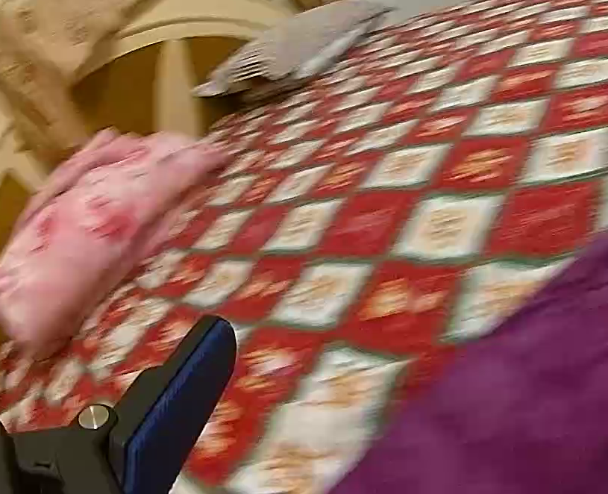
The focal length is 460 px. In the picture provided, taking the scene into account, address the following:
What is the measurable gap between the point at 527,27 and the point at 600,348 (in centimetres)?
70.0

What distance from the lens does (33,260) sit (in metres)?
0.675

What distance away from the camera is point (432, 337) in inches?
12.20

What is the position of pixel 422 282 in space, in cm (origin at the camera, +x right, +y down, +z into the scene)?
(9.5, 2.9, 36.0)

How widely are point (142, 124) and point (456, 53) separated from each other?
90.9 cm

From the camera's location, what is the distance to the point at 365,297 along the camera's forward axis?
1.270 ft

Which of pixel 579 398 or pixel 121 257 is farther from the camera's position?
pixel 121 257

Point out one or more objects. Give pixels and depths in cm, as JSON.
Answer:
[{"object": "folded pink cloth", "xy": [98, 224], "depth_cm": 73.3}, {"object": "grey pillow", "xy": [299, 44], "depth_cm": 122.2}]

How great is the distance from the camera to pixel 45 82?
1.002 metres

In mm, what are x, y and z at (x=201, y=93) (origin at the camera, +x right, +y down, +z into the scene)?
(-338, -462, 1362)

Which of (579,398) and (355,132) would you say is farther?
(355,132)

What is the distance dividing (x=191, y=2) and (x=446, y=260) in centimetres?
134.2

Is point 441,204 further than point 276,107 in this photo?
No

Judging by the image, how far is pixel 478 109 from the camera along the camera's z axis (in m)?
0.537

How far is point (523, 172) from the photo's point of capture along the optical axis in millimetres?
389

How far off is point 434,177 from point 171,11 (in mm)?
1193

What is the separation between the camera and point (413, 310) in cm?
34.1

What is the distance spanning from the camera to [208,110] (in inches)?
54.87
